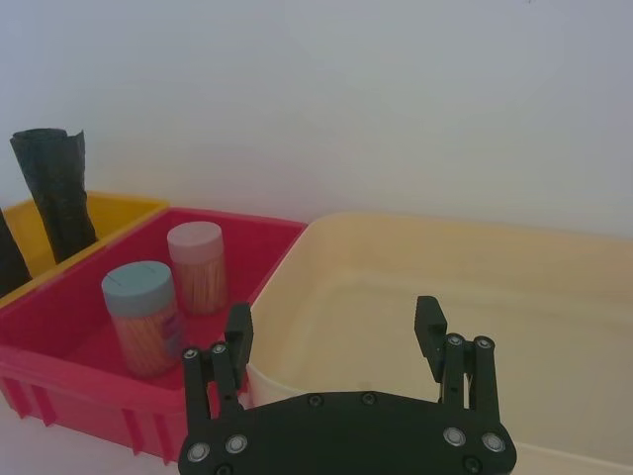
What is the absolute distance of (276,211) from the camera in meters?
0.463

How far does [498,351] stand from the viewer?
0.337 m

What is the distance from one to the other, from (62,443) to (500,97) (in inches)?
16.89

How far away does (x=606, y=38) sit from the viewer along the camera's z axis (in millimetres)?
301

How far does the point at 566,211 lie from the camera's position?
36.5 centimetres

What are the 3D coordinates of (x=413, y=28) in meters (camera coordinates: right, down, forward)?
(0.081, -0.177, 0.327)

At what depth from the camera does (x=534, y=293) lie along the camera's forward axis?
391mm

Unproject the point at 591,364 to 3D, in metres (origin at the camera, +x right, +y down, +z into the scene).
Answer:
(0.228, 0.106, 0.321)

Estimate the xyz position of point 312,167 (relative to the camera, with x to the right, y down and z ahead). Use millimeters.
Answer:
(-7, -75, 419)

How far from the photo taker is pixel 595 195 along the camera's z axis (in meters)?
0.355

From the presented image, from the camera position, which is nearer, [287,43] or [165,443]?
[165,443]

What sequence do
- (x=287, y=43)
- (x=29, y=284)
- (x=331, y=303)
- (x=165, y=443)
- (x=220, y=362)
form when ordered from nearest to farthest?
(x=220, y=362) → (x=165, y=443) → (x=29, y=284) → (x=287, y=43) → (x=331, y=303)

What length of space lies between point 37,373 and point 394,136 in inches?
13.05

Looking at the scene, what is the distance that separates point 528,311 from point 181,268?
33.7cm

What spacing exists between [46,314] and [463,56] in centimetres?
40.3

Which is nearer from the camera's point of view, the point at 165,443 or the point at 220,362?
the point at 220,362

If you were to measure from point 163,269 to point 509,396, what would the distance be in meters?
0.286

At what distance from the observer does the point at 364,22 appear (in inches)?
13.10

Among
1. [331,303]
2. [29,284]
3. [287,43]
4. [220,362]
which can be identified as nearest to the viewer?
[220,362]

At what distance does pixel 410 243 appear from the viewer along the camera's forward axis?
41.1 cm

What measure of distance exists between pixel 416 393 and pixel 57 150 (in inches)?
15.50

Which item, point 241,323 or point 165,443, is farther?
point 165,443

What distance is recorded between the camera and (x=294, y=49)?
14.05 inches
